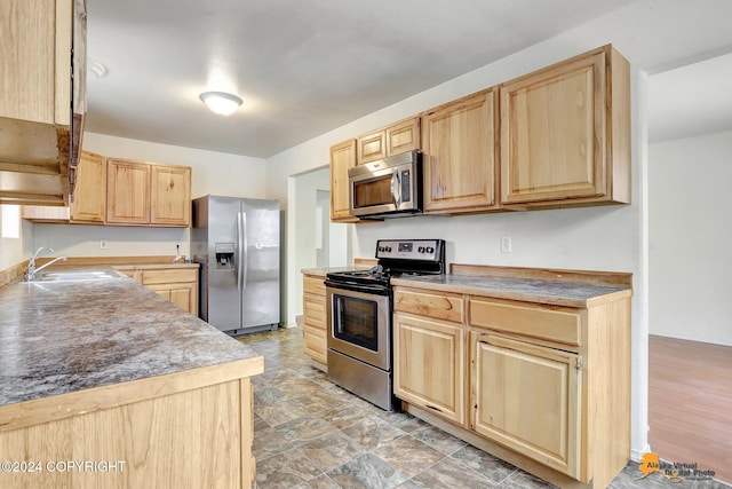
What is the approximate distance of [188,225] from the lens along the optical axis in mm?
4688

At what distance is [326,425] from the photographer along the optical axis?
2.36m

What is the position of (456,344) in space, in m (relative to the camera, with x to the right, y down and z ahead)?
(0.50, 0.55, 2.11)

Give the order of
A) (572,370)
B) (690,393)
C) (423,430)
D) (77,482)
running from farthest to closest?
1. (690,393)
2. (423,430)
3. (572,370)
4. (77,482)

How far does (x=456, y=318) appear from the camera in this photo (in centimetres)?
211

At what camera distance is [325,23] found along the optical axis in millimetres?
2170

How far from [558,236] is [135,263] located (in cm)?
447

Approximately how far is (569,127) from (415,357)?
1.53m

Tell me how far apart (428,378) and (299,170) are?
128 inches

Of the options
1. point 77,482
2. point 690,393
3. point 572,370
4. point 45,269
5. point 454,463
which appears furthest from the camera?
point 45,269

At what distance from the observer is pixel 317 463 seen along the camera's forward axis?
1.95m

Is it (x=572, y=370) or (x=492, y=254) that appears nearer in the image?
(x=572, y=370)

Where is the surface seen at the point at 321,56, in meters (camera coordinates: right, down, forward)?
(-0.29, -1.25, 2.55)

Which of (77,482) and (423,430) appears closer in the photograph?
(77,482)

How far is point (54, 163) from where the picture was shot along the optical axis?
95cm

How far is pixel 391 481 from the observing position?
5.89ft

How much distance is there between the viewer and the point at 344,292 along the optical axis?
9.47ft

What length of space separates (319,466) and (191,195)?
398cm

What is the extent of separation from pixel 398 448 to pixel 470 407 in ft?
1.50

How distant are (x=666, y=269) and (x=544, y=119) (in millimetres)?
3682

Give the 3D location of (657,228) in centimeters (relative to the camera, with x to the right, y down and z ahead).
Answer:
(345, -19, 454)

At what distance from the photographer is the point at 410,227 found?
10.7 ft
